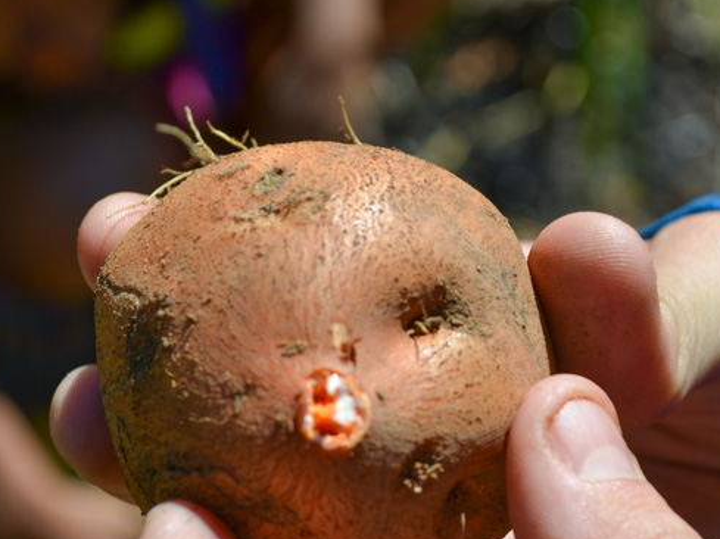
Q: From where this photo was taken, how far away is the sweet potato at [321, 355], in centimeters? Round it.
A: 19 cm.
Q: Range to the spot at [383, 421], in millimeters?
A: 184 mm.
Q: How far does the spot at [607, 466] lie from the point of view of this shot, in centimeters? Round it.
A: 19 cm.
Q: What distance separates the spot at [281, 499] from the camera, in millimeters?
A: 188 mm.
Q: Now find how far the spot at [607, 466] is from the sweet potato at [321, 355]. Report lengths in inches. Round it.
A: 2 in.
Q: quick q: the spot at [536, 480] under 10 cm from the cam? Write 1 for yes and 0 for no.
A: 0
